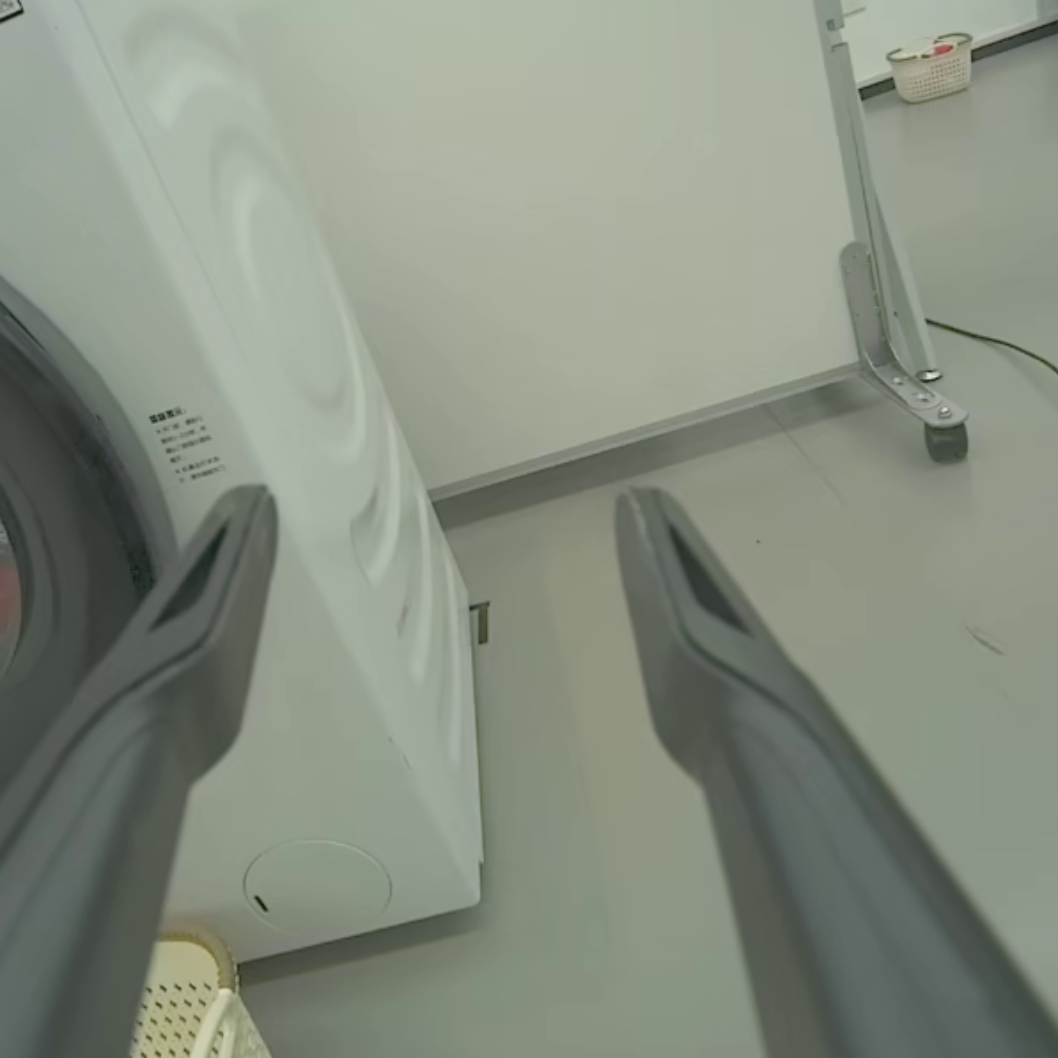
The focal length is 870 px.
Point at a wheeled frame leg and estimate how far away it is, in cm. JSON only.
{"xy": [936, 410], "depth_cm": 94.4}
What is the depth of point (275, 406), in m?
0.552
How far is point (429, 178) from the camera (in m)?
0.997
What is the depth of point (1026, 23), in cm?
265.3
